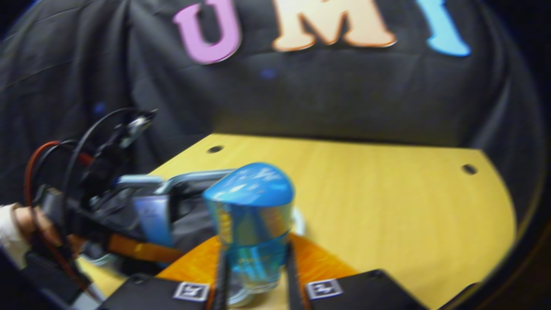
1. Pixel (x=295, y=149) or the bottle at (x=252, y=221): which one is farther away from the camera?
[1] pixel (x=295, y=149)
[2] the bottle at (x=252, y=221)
1
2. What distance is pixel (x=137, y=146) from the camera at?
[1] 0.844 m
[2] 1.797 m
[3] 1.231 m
1
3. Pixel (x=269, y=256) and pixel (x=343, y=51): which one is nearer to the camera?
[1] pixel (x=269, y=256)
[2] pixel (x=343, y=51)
1
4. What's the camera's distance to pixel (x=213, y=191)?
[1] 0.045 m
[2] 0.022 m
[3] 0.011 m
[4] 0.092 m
4
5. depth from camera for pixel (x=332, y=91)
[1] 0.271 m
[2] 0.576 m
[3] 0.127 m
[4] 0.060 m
2
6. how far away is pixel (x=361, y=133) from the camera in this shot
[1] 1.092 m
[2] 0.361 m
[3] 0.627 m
3
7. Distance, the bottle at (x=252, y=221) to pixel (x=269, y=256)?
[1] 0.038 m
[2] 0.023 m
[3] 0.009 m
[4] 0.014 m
1
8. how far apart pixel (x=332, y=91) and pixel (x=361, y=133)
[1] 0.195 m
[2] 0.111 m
1
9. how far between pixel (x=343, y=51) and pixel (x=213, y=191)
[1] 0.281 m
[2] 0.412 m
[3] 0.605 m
3
